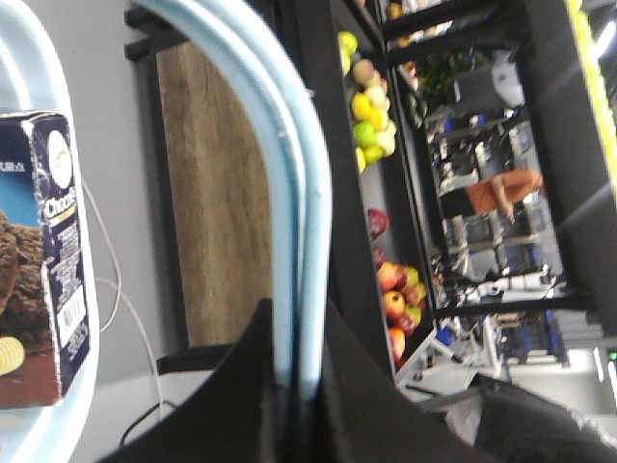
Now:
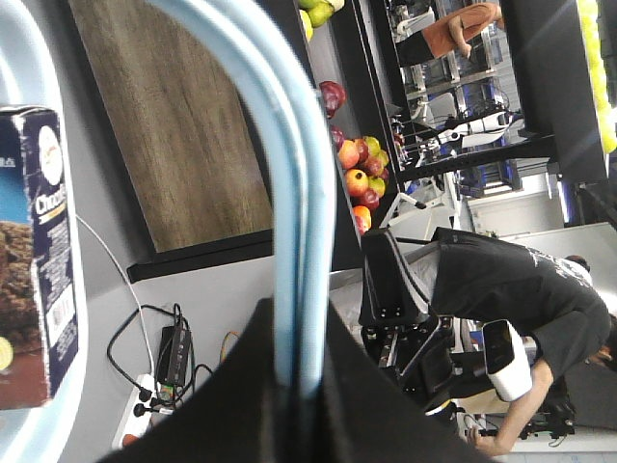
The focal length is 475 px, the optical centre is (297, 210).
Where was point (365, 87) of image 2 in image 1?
[408, 222]
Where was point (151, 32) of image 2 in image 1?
[227, 150]
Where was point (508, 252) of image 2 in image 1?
[551, 409]
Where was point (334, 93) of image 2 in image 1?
[378, 219]
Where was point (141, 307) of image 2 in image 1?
[162, 402]
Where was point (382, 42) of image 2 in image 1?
[426, 191]
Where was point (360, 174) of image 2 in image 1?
[396, 297]
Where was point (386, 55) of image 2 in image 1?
[428, 201]
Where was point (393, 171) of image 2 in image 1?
[430, 305]
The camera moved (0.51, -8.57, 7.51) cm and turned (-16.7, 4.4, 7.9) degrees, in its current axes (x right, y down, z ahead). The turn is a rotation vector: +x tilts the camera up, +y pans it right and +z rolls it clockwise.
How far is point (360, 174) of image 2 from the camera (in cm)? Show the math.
In image 1: (396, 297)
Lens distortion: small
Without the rotation = (396, 297) rotated by (16.7, -4.4, -7.9) degrees = (359, 146)
Shift in y = 146 − 174 = -28 px
Pixels from centre = 146 − 210 = -64 px
Depth = (focal length × move down − pixels from centre × move ahead) ÷ shift = (475 × (-8.57) − (-64) × 7.51) ÷ (-28) = (-4070.75 − (-480.64)) ÷ (-28) = -3590.11 ÷ (-28) = 128.2 cm
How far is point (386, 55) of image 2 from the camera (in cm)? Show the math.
In image 1: (428, 201)
Lens distortion: small
Without the rotation = (428, 201) rotated by (16.7, -4.4, -7.9) degrees = (383, 43)
Shift in y = 43 − 55 = -12 px
Pixels from centre = 43 − 210 = -167 px
Depth = (focal length × move down − pixels from centre × move ahead) ÷ shift = (475 × (-8.57) − (-167) × 7.51) ÷ (-12) = (-4070.75 − (-1254.17)) ÷ (-12) = -2816.58 ÷ (-12) = 234.7 cm
